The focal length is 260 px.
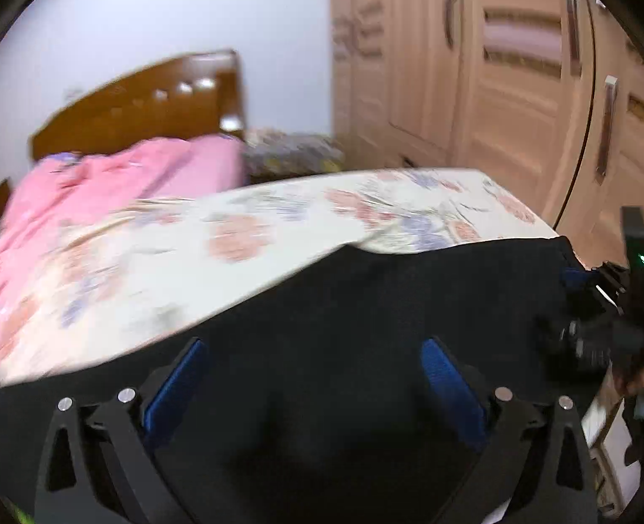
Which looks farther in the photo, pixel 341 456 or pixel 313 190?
pixel 313 190

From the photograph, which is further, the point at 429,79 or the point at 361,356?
the point at 429,79

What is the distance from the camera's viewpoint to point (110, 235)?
15.01 inches

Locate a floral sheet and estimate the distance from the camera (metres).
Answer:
(241,239), 0.345 metres

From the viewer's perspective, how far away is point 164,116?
117.0 cm

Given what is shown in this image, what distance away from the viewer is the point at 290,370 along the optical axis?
0.619 feet

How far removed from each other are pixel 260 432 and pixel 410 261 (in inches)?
8.56

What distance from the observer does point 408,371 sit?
0.18 meters

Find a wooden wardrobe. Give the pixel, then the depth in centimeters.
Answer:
[506,96], 40.3 centimeters

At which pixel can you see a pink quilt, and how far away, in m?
(107, 193), 0.676 m

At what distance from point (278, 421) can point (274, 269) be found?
0.18m

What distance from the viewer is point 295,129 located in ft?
5.33

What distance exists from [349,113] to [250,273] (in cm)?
132.1

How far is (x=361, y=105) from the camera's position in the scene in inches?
44.93

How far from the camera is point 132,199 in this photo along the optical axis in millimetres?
669

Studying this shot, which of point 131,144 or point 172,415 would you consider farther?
point 131,144

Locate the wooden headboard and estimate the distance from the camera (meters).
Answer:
[149,113], 1.124 meters

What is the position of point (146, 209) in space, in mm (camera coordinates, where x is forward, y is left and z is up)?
(434, 355, 109)

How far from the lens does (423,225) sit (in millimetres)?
366

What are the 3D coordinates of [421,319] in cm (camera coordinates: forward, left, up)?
(21.8, -9.0, -5.1)

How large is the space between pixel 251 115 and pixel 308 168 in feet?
1.92
